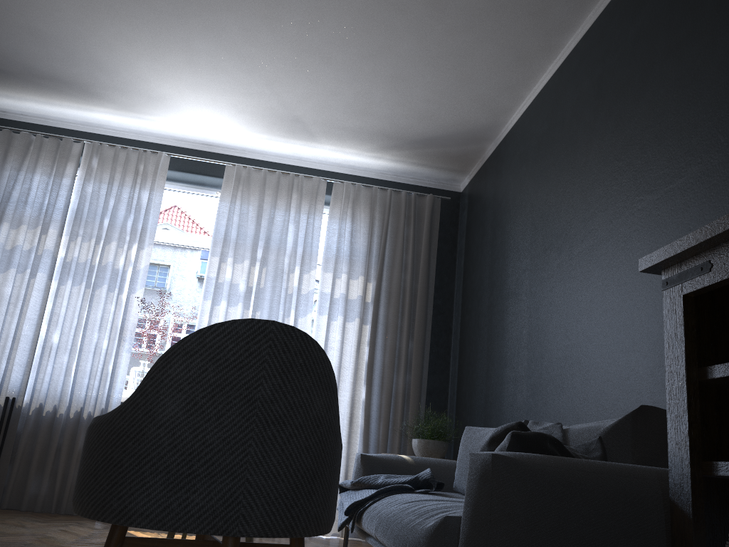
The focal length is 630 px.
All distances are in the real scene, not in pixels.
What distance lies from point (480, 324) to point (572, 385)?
155cm

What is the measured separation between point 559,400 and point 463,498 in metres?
0.72

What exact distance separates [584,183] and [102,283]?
11.4ft

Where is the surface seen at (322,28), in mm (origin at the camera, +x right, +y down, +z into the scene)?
(-249, -1528, 3777)

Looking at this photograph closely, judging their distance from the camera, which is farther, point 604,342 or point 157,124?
point 157,124

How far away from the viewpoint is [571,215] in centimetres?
338

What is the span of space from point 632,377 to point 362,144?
3.13 metres

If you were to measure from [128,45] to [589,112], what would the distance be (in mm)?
2919

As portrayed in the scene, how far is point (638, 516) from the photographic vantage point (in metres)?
1.64

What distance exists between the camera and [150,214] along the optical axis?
4.94 meters

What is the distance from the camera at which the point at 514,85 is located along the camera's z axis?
4.14 metres

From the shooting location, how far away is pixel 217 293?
4.85 metres

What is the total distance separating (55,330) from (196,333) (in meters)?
3.77

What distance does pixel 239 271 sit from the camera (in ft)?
16.2

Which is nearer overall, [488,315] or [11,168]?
[488,315]

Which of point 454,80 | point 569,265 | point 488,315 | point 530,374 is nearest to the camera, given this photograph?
point 569,265

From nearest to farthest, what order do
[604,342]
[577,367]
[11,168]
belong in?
[604,342] → [577,367] → [11,168]

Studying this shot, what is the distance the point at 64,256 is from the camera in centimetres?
474

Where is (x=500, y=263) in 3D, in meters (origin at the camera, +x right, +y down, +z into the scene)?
(0.94, -0.14, 4.39)

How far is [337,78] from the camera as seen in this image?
4.26 meters

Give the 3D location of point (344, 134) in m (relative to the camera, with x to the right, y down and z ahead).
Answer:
(-0.16, -1.18, 4.97)

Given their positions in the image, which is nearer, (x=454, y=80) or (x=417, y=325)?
(x=454, y=80)

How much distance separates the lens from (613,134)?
3.04 meters
